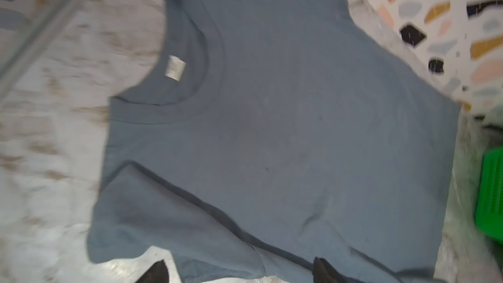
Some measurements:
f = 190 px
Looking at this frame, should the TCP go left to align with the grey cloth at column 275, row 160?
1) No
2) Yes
1) No
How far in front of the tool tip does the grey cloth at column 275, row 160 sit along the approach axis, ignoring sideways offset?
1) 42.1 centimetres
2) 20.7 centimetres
2) 20.7 centimetres
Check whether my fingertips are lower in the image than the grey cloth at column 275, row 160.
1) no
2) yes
2) yes
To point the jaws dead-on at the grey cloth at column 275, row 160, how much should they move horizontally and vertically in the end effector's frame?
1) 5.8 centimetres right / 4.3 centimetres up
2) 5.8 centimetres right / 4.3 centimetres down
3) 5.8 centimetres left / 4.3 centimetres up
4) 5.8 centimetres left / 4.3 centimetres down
2) 5.8 centimetres right / 4.3 centimetres down
